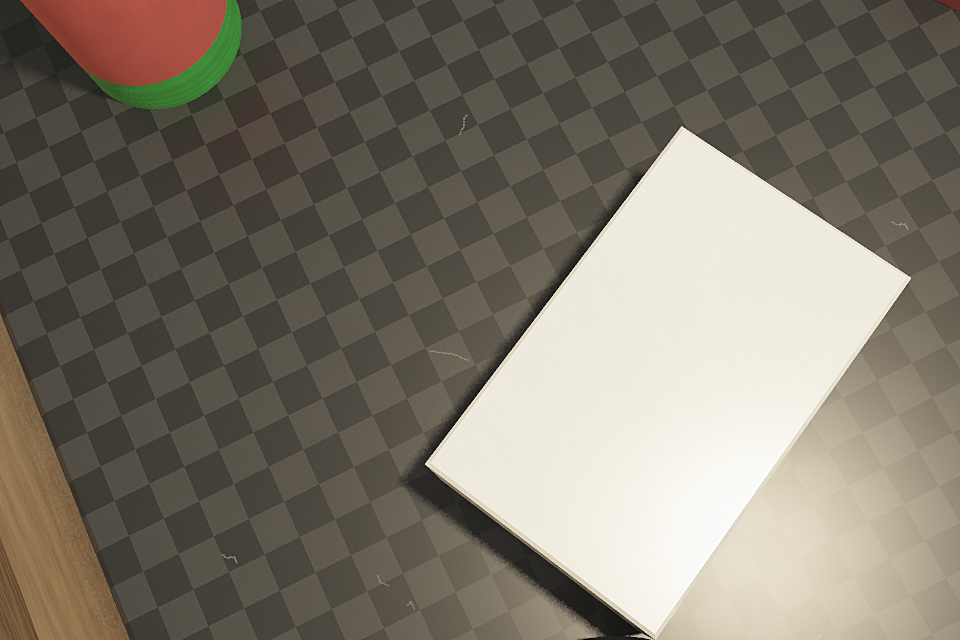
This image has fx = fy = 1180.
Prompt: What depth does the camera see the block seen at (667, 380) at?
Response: 247 mm.

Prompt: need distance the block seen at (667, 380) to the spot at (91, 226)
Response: 156 mm.

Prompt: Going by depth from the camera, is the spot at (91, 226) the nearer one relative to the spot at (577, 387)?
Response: Nope.

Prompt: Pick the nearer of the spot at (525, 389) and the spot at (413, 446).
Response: The spot at (525, 389).

